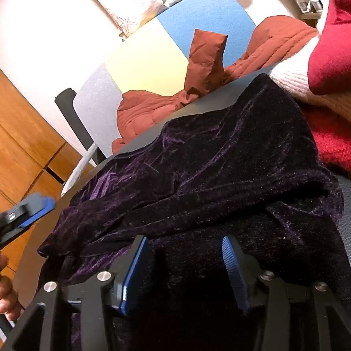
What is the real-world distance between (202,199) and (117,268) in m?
0.08

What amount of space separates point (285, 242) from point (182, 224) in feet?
0.25

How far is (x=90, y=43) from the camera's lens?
945 millimetres

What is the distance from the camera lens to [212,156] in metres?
0.18

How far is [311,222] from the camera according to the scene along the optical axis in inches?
3.51

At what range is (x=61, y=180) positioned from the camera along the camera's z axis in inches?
53.46

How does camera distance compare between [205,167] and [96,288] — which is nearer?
[96,288]

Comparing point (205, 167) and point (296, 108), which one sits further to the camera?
point (205, 167)

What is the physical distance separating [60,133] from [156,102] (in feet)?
4.09

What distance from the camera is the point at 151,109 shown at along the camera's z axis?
28.00 inches

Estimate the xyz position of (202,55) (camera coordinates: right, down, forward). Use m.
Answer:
(0.053, -0.254, 0.336)

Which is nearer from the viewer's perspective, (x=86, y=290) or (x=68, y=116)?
(x=86, y=290)

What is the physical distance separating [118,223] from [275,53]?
19.06 inches

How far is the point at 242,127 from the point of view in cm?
16.6

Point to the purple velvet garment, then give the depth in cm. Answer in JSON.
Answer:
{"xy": [216, 165], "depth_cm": 16.7}

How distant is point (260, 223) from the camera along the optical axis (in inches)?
4.47

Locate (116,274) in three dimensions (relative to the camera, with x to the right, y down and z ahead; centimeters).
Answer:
(-2.8, 4.5, 7.6)

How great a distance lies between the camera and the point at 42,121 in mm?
1352
